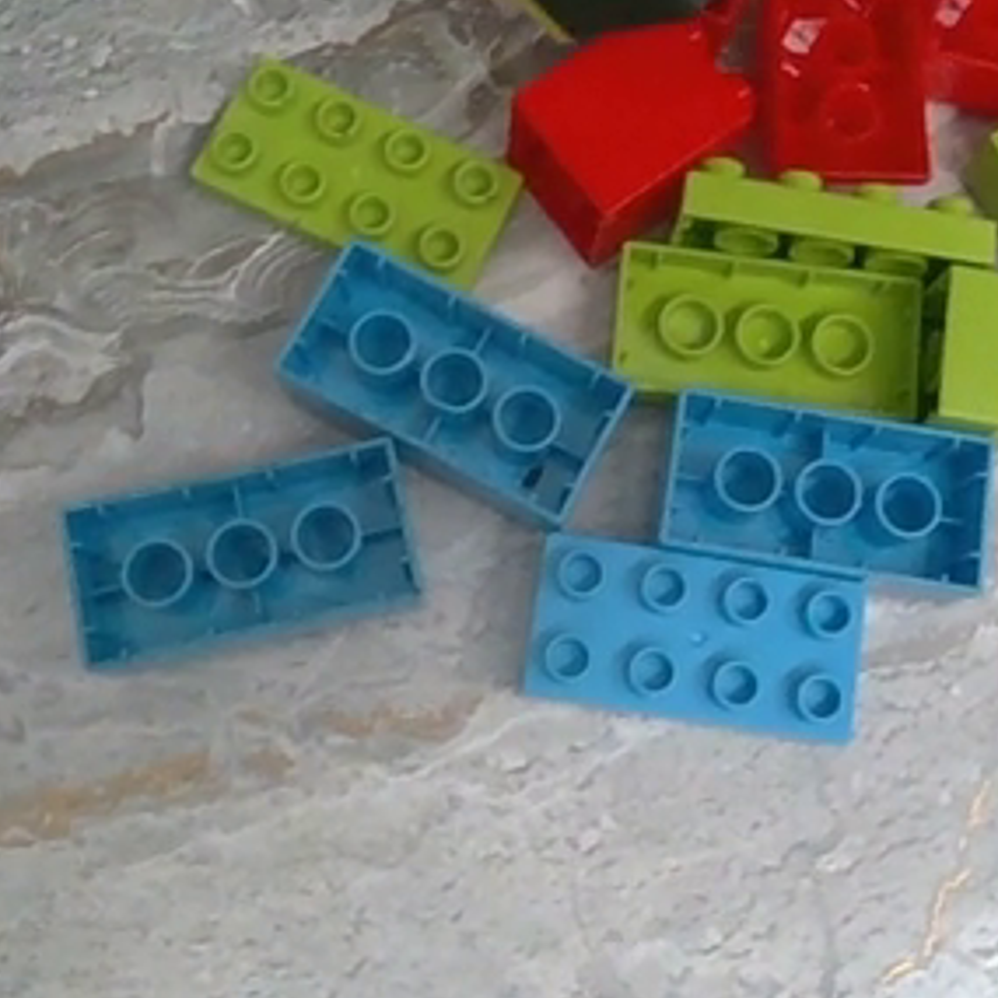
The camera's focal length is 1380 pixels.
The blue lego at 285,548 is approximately 3.1 cm in width.
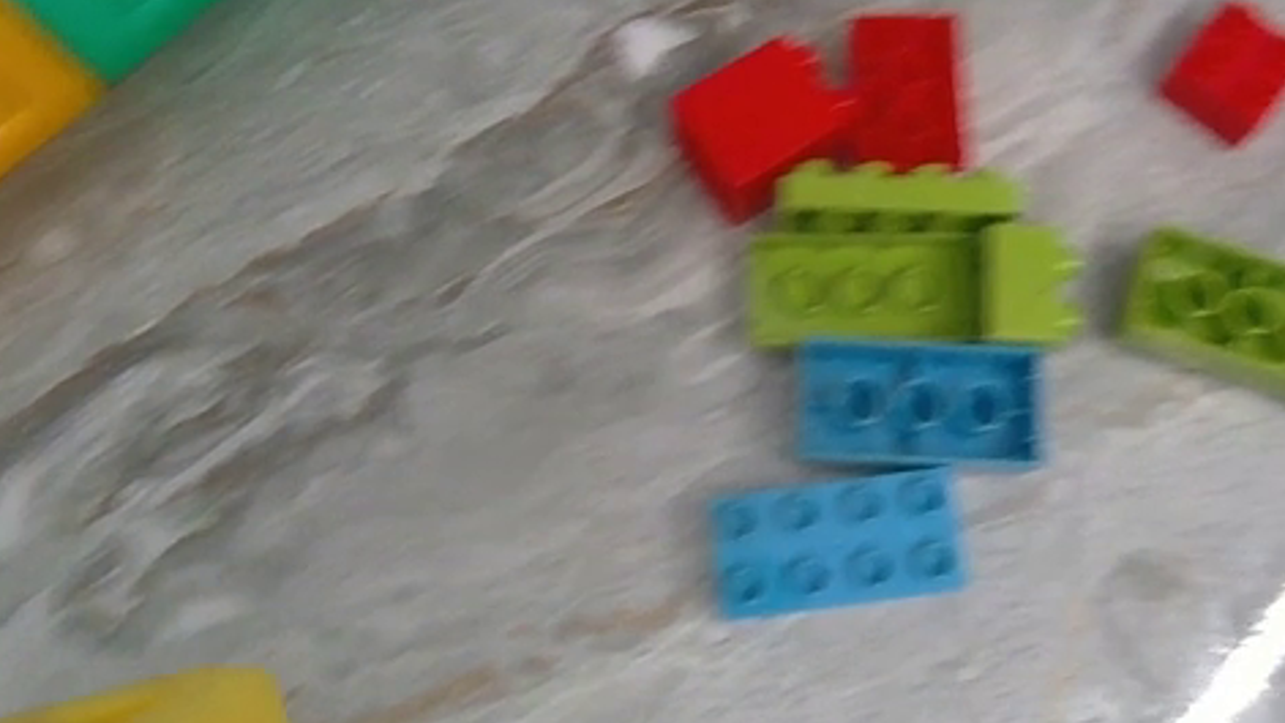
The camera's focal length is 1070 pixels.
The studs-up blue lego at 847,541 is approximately 3.0 cm in width.
